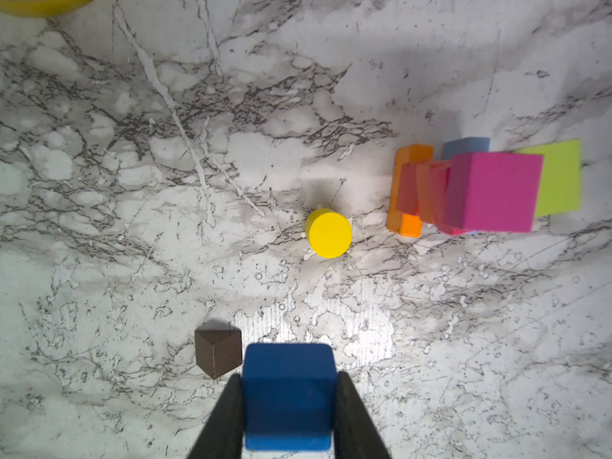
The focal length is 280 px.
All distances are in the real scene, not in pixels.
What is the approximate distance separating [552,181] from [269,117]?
0.165 metres

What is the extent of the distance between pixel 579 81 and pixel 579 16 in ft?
0.135

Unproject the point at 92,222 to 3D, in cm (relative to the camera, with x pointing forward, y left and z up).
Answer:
(20.4, 16.6, 0.5)

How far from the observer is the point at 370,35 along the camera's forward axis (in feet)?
0.669

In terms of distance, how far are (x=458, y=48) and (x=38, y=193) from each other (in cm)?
32.8

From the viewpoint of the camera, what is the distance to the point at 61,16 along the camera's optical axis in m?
0.182

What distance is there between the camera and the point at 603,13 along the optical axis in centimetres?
21.7

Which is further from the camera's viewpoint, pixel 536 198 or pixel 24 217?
pixel 24 217

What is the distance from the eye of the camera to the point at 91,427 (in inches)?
9.03

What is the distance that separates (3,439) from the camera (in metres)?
0.223

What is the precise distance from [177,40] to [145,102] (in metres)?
0.047

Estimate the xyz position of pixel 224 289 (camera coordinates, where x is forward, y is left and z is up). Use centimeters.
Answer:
(22.2, 6.6, -4.6)

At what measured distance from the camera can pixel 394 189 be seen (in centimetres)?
21.6

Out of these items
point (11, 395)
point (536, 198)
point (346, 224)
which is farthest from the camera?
point (11, 395)

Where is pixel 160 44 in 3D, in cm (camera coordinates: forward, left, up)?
(19.1, 10.4, 12.3)

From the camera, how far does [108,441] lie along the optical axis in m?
0.233

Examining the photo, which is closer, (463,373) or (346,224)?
(346,224)

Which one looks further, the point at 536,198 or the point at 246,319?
the point at 246,319

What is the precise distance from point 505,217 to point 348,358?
0.546ft

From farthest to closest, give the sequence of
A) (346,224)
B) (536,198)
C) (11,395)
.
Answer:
(11,395) > (346,224) > (536,198)

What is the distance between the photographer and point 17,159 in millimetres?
192

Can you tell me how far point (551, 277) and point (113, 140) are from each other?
0.360m

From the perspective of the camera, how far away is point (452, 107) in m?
0.217
